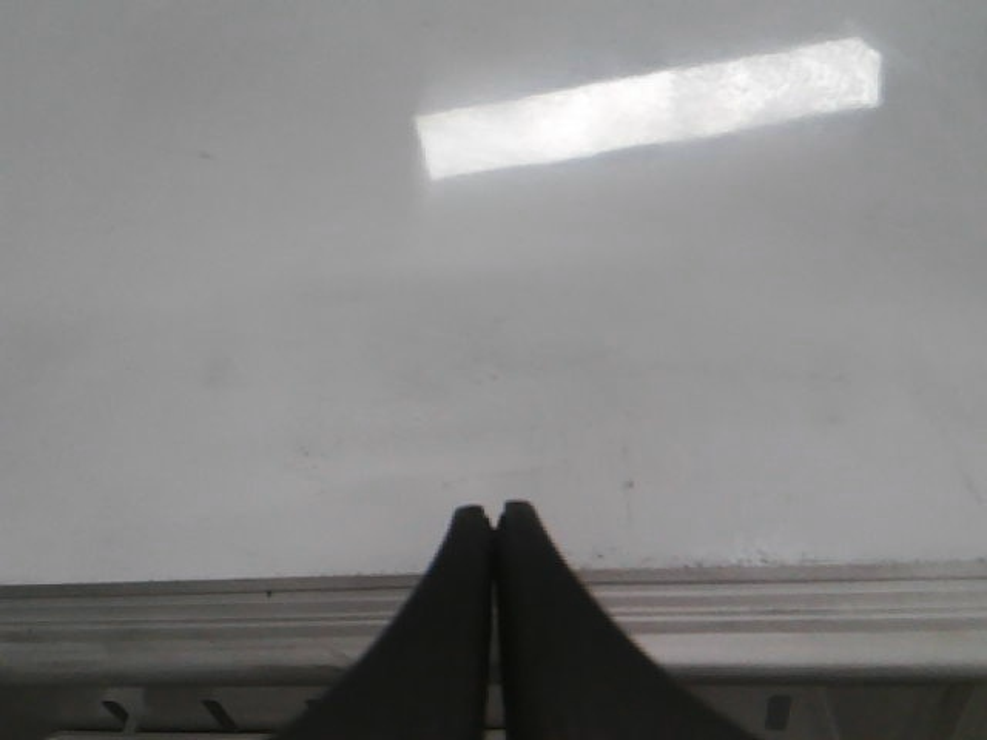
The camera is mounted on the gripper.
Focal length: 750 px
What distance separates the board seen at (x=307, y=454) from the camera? The depth is 18.3 centimeters.
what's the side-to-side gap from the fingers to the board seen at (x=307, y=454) It's 4.6 centimeters left.
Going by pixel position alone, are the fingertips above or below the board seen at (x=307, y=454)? In the shot, the fingertips are below the board seen at (x=307, y=454).
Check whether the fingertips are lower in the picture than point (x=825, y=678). No.
